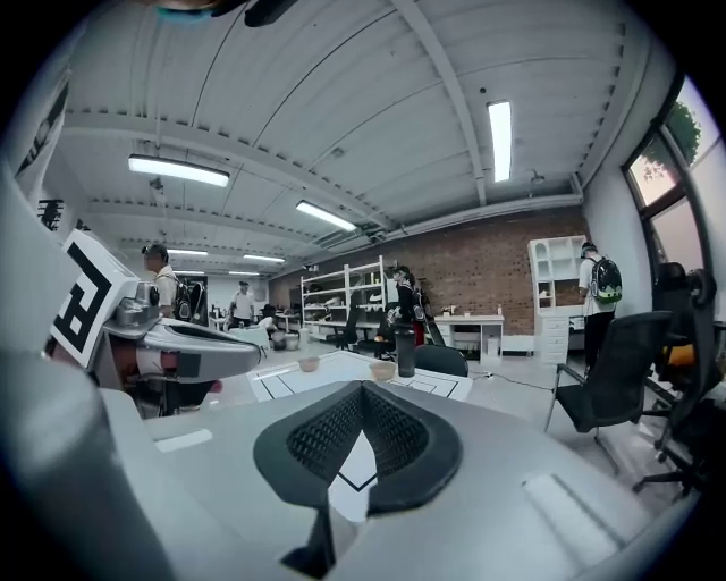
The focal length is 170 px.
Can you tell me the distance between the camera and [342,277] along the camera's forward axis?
457.3 centimetres

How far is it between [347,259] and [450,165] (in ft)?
11.236

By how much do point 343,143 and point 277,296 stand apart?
17.011 feet

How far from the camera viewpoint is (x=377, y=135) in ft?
4.824

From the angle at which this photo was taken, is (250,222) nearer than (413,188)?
No

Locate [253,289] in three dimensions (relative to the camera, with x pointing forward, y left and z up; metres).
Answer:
(5.306, 3.728, 0.159)

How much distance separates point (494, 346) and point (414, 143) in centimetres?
310.9

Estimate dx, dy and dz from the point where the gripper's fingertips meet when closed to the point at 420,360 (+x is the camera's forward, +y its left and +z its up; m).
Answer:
(0.974, -0.393, -0.388)

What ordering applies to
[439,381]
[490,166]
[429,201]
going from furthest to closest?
[429,201] → [490,166] → [439,381]

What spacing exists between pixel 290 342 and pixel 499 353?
4.330 m

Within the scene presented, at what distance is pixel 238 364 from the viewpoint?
0.403 ft

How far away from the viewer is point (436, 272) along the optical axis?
328.6 cm

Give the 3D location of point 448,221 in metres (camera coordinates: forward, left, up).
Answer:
(2.800, -1.563, 1.323)

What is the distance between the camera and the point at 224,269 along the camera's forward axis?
4791mm

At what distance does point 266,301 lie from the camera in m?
5.625

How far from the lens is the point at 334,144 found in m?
1.570

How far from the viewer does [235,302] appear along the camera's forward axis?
3153 millimetres

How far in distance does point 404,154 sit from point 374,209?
4.553ft

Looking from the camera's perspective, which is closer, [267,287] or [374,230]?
[374,230]

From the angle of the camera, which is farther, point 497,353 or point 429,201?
point 429,201

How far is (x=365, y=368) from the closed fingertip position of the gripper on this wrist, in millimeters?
743

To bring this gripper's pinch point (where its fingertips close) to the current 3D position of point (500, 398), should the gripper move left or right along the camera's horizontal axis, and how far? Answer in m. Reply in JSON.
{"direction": "right", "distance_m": 1.493}

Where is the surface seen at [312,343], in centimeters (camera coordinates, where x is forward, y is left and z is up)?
(459.4, 139.5, -135.8)

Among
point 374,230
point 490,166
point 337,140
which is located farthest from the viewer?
point 374,230

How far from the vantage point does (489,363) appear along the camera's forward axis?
88.85 inches

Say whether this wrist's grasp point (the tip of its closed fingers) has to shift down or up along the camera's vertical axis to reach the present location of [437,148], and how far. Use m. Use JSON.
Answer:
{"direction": "up", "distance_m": 1.817}

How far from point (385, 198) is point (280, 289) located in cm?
449.3
